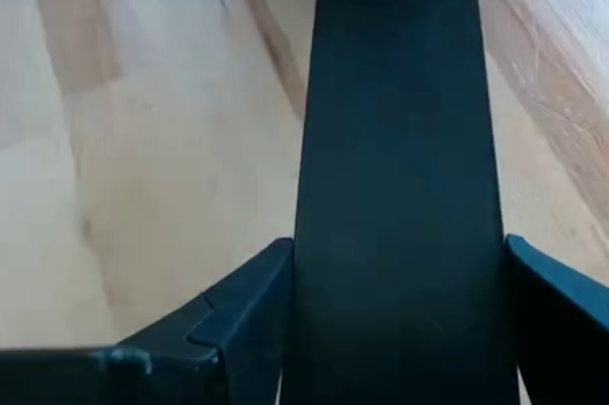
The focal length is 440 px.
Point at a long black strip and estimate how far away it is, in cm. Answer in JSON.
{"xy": [402, 362], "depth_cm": 8.6}
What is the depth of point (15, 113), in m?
0.187
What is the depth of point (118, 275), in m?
0.162
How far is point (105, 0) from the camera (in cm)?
20.7
